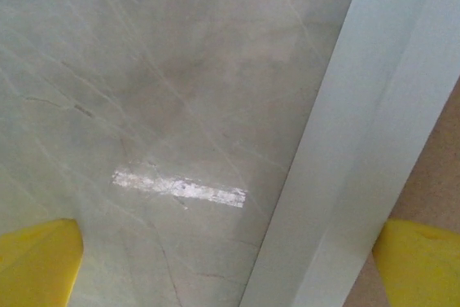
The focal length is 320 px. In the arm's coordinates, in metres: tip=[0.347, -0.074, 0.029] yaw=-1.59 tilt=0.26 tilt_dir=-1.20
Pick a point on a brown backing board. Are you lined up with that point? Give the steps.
Brown backing board: pixel (457, 163)
Going straight down, the gripper lands at: (218, 211)
Error right in the picture ≈ 0.090 m
Error up in the picture ≈ 0.008 m
Picture right, in the arm's axes = (cos(yaw), sin(yaw)) = (cos(-1.59), sin(-1.59)) = (-0.019, -1.000)
Picture up, in the arm's axes = (-sin(yaw), cos(yaw)) = (1.000, -0.019)
Move = error right × picture right + error up × picture up = 0.090 × (-0.019, -1.000) + 0.008 × (1.000, -0.019) = (0.006, -0.090) m
Goal = tip + move = (0.347, -0.074) + (0.006, -0.090) = (0.353, -0.164) m
Length of the move = √(0.006² + (-0.090)²) = 0.090 m
Lined up (within 0.02 m)? 0.090 ≥ 0.02, so no
